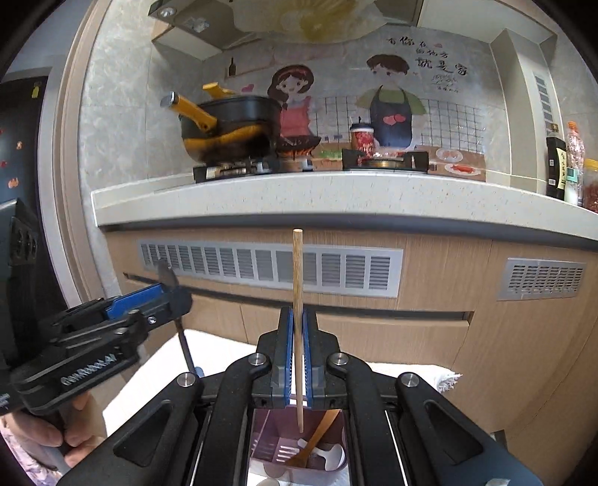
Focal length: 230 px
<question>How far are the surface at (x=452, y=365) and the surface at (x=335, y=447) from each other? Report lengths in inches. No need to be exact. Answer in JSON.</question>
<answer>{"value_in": 11}</answer>
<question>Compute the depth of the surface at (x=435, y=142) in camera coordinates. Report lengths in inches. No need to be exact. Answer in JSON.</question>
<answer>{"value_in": 24}</answer>
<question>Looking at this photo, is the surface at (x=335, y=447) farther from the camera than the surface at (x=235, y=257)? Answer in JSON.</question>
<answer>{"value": false}</answer>
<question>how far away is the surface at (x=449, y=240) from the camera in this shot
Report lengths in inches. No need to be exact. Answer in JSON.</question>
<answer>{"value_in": 10}</answer>
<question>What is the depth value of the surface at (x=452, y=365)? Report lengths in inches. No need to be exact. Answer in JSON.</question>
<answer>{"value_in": 12}</answer>
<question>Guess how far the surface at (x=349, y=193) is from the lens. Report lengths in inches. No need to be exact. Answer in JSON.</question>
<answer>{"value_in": 10}</answer>
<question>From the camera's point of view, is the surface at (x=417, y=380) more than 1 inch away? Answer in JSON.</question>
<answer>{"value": true}</answer>
